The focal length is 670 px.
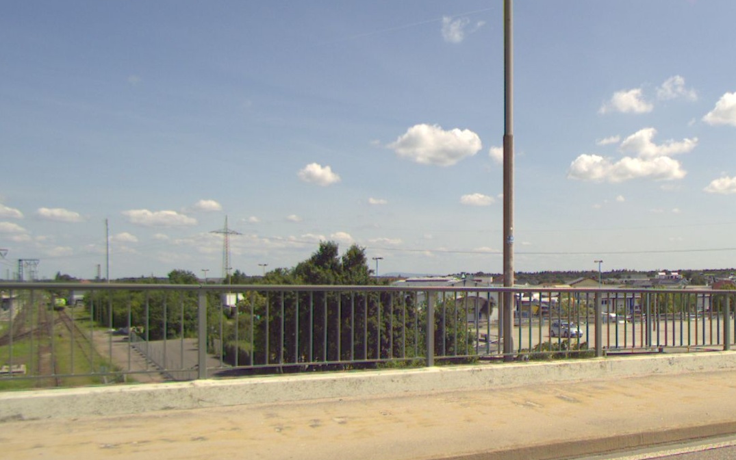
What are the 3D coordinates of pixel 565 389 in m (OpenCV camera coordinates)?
(2.25, 1.74, 7.36)

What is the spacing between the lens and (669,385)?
7.48 meters

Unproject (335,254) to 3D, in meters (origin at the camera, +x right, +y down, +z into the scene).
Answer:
(-2.10, 1.68, 49.03)

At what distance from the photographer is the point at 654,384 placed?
7.56 m

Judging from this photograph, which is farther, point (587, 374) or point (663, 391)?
point (587, 374)

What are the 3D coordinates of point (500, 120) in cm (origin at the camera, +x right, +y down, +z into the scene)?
(173, -135, 864)

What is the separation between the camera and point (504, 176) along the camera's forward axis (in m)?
8.64

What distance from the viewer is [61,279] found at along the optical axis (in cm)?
661

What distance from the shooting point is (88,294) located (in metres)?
6.92

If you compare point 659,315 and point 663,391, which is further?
point 659,315

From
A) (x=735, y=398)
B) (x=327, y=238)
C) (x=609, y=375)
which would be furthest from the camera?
(x=327, y=238)

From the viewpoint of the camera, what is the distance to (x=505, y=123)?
8.69 meters

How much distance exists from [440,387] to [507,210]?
7.96 ft

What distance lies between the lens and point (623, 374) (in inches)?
324

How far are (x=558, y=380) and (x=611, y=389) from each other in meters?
0.81

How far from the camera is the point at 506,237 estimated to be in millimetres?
8579

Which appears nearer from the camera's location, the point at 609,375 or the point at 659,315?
the point at 609,375

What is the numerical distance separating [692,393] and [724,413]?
994 millimetres

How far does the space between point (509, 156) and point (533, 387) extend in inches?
114

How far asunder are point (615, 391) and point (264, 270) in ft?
191

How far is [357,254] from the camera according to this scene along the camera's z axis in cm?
4813

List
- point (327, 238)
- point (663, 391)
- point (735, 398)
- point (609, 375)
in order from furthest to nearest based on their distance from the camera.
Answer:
1. point (327, 238)
2. point (609, 375)
3. point (663, 391)
4. point (735, 398)

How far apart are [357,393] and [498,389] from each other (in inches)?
62.2
